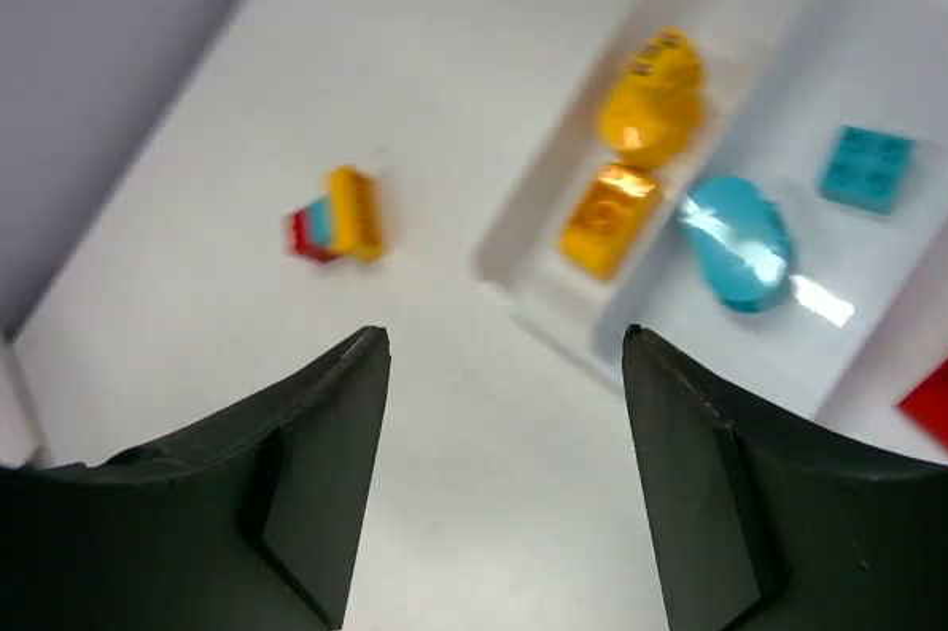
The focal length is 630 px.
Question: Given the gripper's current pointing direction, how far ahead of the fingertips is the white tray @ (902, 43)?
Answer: 188 millimetres.

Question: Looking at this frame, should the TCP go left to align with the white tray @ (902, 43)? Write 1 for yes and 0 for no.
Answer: 0

